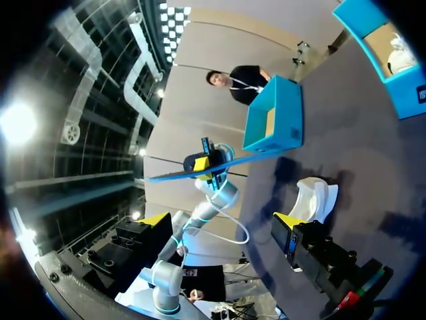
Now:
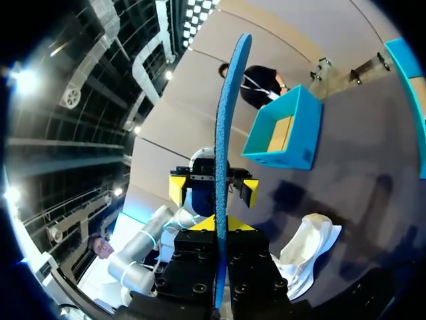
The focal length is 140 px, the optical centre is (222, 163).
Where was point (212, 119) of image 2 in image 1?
[210, 124]
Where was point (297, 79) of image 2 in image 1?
[282, 69]
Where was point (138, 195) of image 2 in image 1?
[156, 212]
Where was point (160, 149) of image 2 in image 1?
[168, 164]
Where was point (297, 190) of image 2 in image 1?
[292, 166]
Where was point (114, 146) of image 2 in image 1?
[123, 172]
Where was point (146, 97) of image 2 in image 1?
[143, 118]
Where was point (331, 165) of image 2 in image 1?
[317, 136]
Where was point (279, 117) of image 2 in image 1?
[268, 108]
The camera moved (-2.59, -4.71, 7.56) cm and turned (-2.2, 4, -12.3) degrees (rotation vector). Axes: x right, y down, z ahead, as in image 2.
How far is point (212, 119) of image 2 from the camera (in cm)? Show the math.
Match in image 1: (210, 124)
Lens distortion: small
Without the rotation = (210, 124) rotated by (2.2, -4, 12.3) degrees = (209, 115)
Disparity in y = 115 - 119 = -4 px, too small to triangulate
Depth by eye ~ 184.5 cm
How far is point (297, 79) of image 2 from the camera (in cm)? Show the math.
Match in image 1: (282, 69)
Lens distortion: too large to triangulate
Depth by eye ~ 163.9 cm
